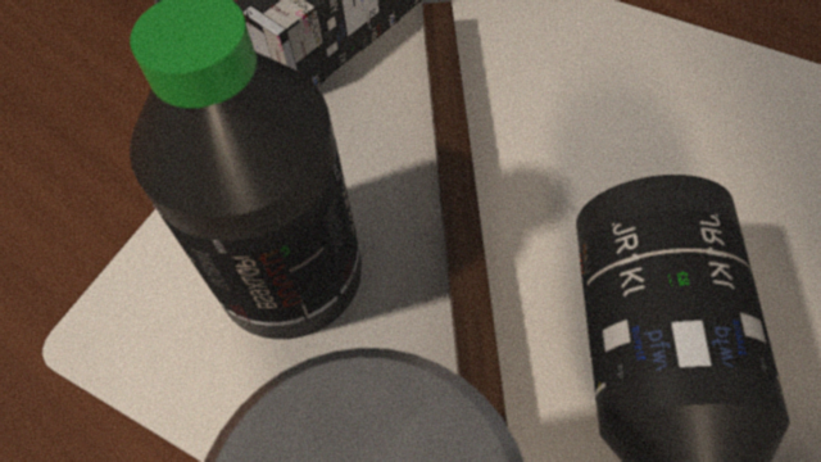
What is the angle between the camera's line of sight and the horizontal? 59 degrees.
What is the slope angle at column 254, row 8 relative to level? 1 degree.
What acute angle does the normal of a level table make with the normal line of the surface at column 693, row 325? 8 degrees.
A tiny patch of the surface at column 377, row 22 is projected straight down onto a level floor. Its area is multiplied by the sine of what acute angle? 0 degrees.
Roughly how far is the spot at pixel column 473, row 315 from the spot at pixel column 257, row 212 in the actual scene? 0.100 m.
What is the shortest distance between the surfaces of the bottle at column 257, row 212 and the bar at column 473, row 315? 0.036 m.
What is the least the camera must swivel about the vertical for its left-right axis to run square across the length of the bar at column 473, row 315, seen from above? 1 degree.
